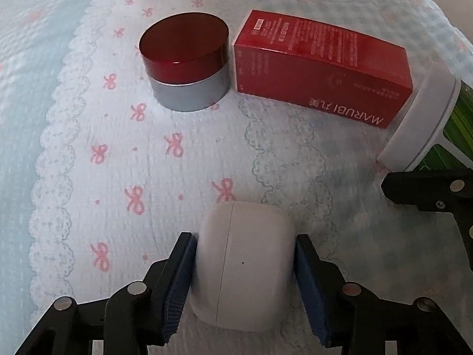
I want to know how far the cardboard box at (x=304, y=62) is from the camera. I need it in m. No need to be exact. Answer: about 0.13 meters
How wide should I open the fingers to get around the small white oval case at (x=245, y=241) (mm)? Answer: about 41 millimeters
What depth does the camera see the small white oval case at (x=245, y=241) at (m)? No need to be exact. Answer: about 0.10 meters
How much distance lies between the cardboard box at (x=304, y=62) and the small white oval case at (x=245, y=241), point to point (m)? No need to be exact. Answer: about 0.10 meters
